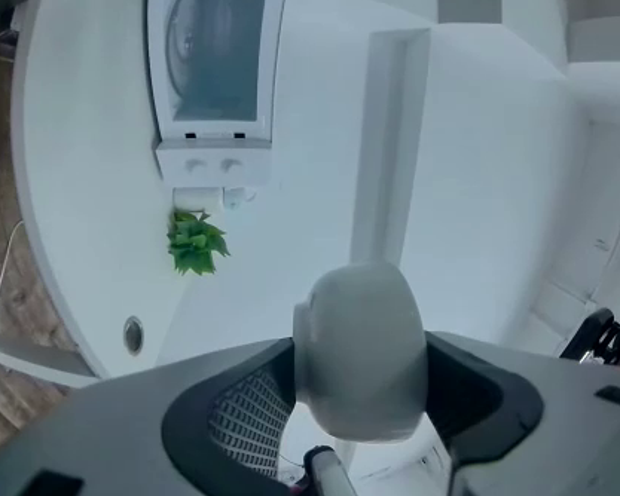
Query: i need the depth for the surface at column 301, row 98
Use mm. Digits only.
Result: 647
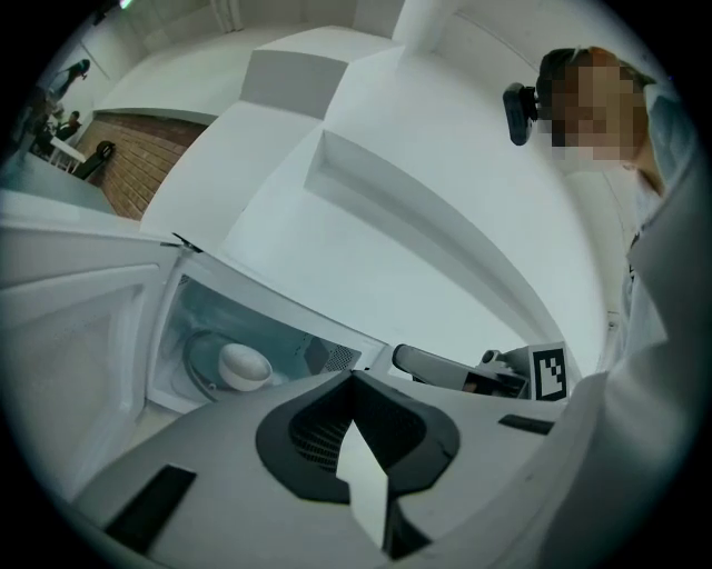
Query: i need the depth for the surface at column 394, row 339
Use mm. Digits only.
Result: 597
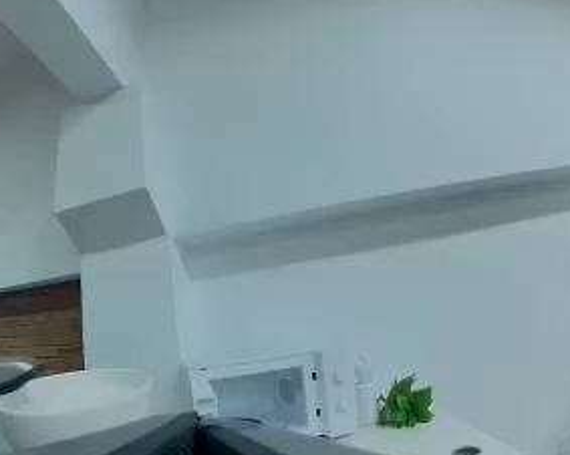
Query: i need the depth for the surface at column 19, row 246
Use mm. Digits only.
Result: 1101
